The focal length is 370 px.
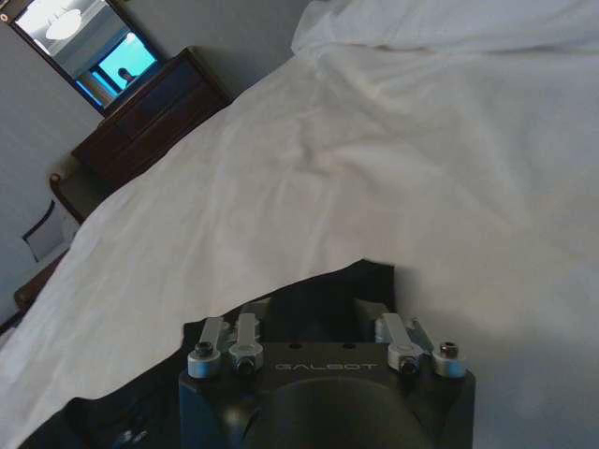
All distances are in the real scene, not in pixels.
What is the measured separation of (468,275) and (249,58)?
316.6 centimetres

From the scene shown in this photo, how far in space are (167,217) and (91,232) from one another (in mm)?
519

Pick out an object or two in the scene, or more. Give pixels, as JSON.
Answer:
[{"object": "black cloth", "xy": [327, 290]}]

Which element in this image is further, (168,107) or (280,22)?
(280,22)

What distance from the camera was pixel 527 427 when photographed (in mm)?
150

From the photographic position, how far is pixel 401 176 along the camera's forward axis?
0.333 metres

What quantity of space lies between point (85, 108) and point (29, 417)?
3.137m

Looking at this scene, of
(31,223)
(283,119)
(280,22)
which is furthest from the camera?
(31,223)

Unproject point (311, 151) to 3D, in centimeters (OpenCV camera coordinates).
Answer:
(2.0, -9.9, 47.3)

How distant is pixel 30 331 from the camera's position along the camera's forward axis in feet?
2.371

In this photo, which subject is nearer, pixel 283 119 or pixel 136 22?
pixel 283 119

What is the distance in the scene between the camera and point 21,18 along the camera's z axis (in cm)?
261.4

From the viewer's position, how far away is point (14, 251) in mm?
3430

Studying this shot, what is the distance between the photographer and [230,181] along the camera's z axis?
1.873 feet

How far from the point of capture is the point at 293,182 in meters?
0.441

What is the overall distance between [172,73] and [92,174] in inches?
43.89

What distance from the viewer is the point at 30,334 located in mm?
707

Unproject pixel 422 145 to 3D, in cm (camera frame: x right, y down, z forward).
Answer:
(11.9, -7.7, 34.1)
